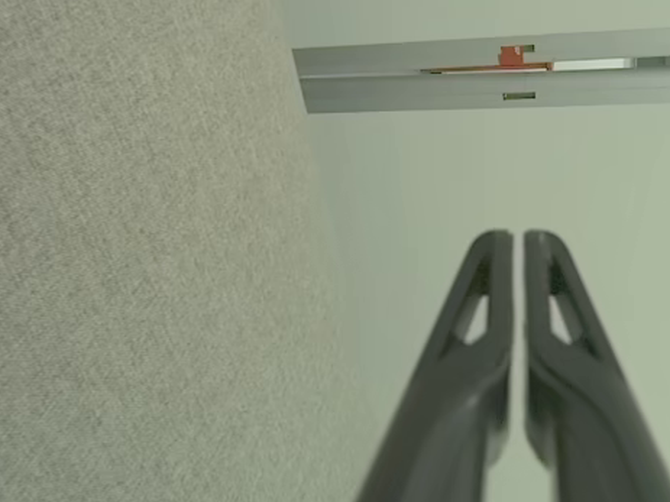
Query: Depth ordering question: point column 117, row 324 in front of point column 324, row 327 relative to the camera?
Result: yes
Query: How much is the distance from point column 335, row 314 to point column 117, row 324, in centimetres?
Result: I'd say 22.6 cm.
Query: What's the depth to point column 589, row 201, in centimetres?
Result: The depth is 76.8 cm.
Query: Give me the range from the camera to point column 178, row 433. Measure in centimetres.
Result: It's roughly 28.7 cm from the lens.
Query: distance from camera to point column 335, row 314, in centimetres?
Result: Maybe 46.9 cm.
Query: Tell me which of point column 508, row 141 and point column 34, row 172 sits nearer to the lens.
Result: The closer one is point column 34, row 172.
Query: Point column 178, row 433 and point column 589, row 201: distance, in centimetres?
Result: roughly 60.5 cm
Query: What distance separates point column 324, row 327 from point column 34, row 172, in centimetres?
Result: ~25.4 cm
